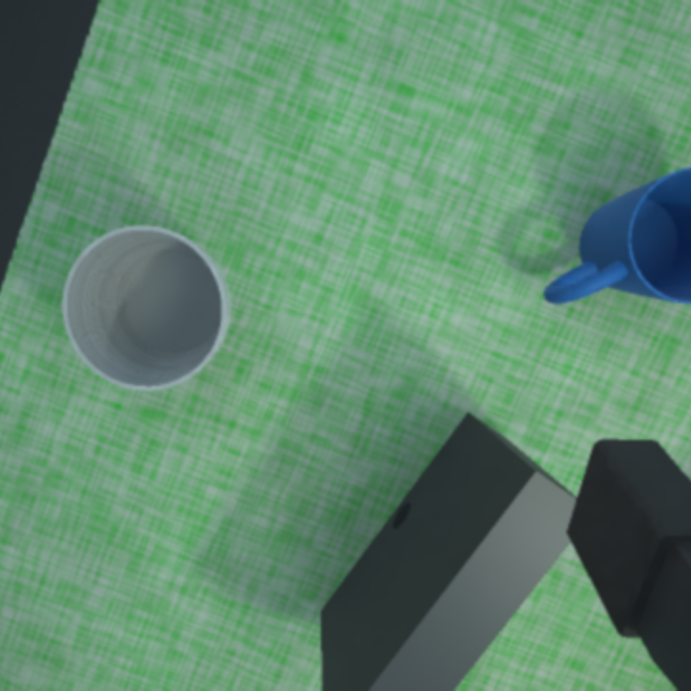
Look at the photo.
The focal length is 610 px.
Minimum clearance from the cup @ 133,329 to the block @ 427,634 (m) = 0.158 meters
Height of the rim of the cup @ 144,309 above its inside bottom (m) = 0.072 meters
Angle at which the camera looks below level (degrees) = 83 deg
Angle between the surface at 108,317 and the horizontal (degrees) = 79 deg
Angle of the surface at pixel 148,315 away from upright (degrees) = 90 deg
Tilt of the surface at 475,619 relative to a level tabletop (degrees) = 0 deg
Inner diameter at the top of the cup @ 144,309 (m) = 0.086 meters
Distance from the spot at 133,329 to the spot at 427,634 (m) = 0.256 meters
